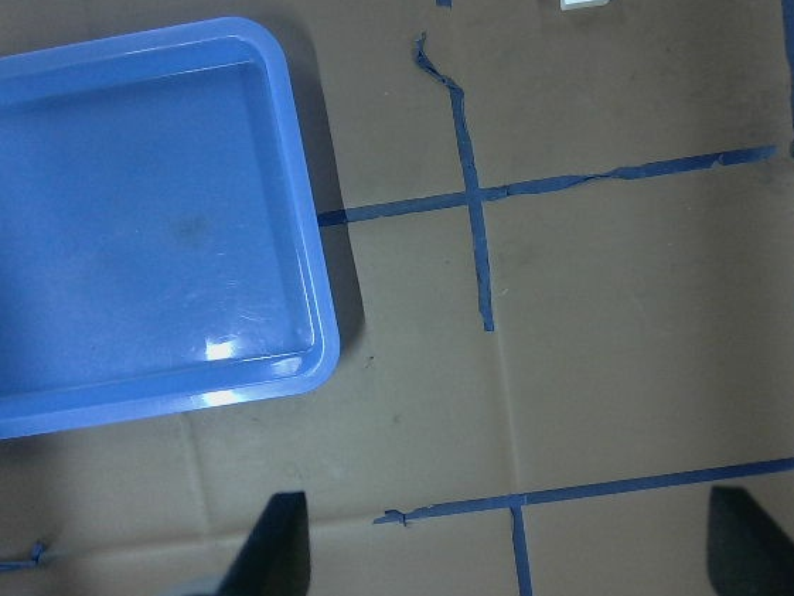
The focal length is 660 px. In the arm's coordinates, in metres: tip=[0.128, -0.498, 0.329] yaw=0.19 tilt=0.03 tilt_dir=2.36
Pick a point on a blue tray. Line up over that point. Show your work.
Blue tray: at (164, 288)
Going straight down, the gripper lands at: (482, 305)
Error right in the picture ~ -0.239 m
Error up in the picture ~ 0.019 m
Picture right, in the arm's axes = (cos(yaw), sin(yaw)) = (cos(0.19), sin(0.19)) = (0.982, 0.189)
Picture up, in the arm's axes = (-sin(yaw), cos(yaw)) = (-0.189, 0.982)
Move = error right * picture right + error up * picture up = -0.239 * (0.982, 0.189) + 0.019 * (-0.189, 0.982) = (-0.238, -0.027) m
Goal = tip + move = (0.128, -0.498) + (-0.238, -0.027) = (-0.110, -0.525) m
Length of the move = sqrt((-0.238)**2 + (-0.027)**2) = 0.240 m
Lined up before the move (within 0.02 m)? 0.240 >= 0.02, so no
